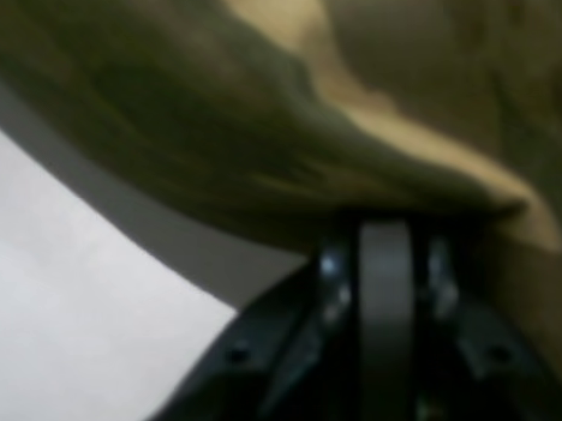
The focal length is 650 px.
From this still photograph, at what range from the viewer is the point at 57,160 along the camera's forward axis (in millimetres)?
135

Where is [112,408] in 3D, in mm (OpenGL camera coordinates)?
(-31, -37, -123)

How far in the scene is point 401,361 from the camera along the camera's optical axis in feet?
0.296

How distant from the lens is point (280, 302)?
95 millimetres

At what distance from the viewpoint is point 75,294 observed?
128mm

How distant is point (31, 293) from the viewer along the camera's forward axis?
0.416 ft

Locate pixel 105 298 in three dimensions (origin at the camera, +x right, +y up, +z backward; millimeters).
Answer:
(-33, -17, -129)

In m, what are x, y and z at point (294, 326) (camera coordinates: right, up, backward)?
(0.002, -0.016, -0.090)

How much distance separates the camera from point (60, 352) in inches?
4.91

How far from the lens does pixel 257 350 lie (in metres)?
0.086

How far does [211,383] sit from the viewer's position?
0.079 m

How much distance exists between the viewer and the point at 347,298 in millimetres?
94
